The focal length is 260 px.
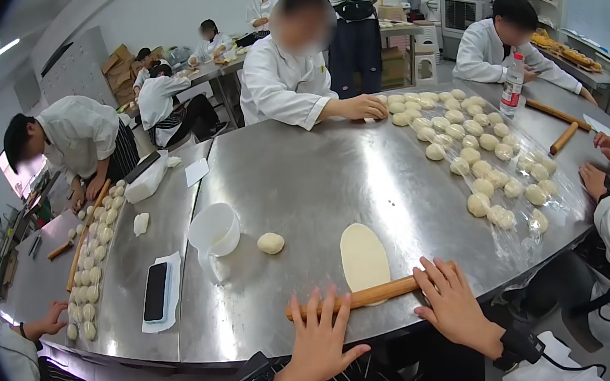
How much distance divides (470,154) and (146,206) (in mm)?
984

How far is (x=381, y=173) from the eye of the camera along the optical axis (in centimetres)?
58.7

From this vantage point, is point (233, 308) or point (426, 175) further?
point (426, 175)

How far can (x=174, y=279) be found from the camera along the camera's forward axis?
1.664ft

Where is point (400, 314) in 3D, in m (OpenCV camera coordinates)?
(0.147, 0.202, 0.360)

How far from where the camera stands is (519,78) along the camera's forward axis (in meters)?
0.523

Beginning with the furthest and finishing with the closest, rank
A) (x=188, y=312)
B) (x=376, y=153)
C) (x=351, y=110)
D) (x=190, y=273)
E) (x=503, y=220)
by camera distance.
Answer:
(x=351, y=110) > (x=376, y=153) > (x=190, y=273) > (x=188, y=312) > (x=503, y=220)

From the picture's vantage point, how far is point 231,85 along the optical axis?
2636 mm

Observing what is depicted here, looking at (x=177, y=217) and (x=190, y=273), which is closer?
(x=190, y=273)

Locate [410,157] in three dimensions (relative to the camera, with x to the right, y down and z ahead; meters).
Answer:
(0.266, -0.085, 0.612)

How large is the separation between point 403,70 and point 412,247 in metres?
2.136

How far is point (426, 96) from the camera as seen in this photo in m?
0.777

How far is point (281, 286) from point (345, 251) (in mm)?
138

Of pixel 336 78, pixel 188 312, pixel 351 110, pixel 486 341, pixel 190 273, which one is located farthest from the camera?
pixel 336 78

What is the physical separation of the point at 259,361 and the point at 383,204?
1.262ft

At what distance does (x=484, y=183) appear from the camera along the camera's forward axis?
45.8 centimetres

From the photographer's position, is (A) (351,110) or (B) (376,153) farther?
(A) (351,110)

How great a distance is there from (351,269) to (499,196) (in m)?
0.351

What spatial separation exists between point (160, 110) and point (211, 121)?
0.624 m

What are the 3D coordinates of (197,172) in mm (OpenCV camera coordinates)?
(-354, -58, 791)

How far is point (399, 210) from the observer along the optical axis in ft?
1.632

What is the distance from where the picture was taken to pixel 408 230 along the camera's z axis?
0.457 metres

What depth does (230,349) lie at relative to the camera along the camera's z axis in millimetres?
384
